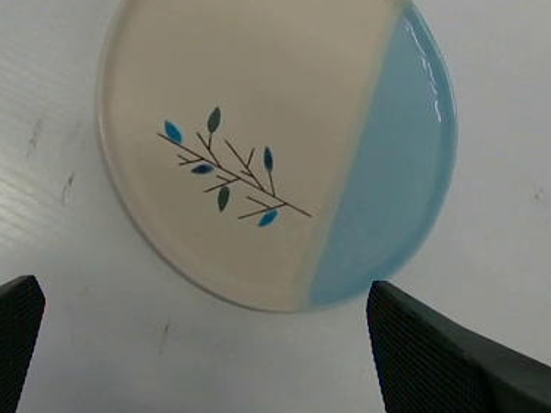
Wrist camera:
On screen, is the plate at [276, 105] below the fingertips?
No.
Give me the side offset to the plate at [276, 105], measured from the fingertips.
Right by 32 mm.
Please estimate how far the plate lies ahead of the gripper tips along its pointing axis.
Approx. 163 mm.
